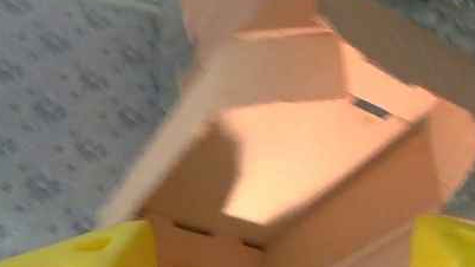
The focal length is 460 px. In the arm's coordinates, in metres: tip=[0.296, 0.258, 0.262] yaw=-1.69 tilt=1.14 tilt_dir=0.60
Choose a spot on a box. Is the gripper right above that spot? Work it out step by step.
Box: pixel (300, 138)
Where the gripper would land: right of the image
Offset right in the image ≈ -0.089 m
Offset up in the image ≈ 0.040 m
Image right, in the arm's axes = (cos(yaw), sin(yaw)) = (cos(-1.69), sin(-1.69)) = (-0.119, -0.993)
Image up, in the arm's axes = (-sin(yaw), cos(yaw)) = (0.993, -0.119)
Move = offset right · image right + offset up · image up = -0.089 · (-0.119, -0.993) + 0.040 · (0.993, -0.119) = (0.050, 0.084) m
Goal = tip + move = (0.296, 0.258) + (0.050, 0.084) = (0.346, 0.342) m
Length of the move = √(0.050² + 0.084²) = 0.098 m
Lined up (within 0.02 m)? 0.098 ≥ 0.02, so no
